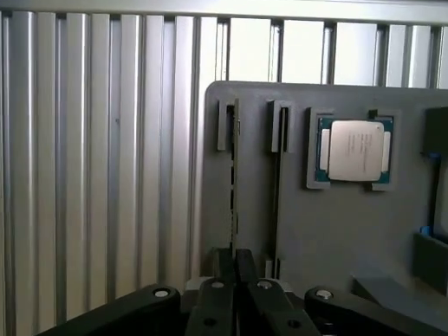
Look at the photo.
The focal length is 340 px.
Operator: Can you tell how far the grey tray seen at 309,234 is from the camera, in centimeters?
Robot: Depth: 25.9 cm.
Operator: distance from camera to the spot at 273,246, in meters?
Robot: About 0.252 m.
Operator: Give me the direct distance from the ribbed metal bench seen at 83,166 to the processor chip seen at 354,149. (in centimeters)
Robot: Around 19.8 cm, point to point.
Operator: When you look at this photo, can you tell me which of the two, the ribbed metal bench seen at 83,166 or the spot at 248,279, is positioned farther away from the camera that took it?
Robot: I'd go with the ribbed metal bench seen at 83,166.
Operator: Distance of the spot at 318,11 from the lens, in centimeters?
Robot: It's 25.2 cm away.
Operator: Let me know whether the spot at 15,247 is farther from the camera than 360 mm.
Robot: no
